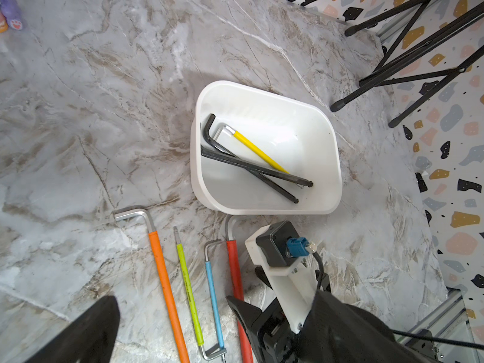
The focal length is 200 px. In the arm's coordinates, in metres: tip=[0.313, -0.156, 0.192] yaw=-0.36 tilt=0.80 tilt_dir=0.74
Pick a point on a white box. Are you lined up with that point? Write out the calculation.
White box: at (334, 150)
Where the gripper would land if it went straight down: (157, 265)
Gap right in the picture ≈ 0.256 m
Gap up in the picture ≈ 0.155 m
Picture right, in the arm's axes = (cos(yaw), sin(yaw)) = (cos(-0.36), sin(-0.36)) = (0.936, -0.352)
Picture up, in the arm's axes = (-sin(yaw), cos(yaw)) = (0.352, 0.936)
Move = gap right · picture right + gap up · picture up = 0.256 · (0.936, -0.352) + 0.155 · (0.352, 0.936) = (0.294, 0.055) m
Target = tip + move = (0.313, -0.156) + (0.294, 0.055) = (0.607, -0.101) m
Length of the move = √(0.294² + 0.055²) = 0.299 m
Lined up (within 0.02 m)? 0.299 ≥ 0.02, so no
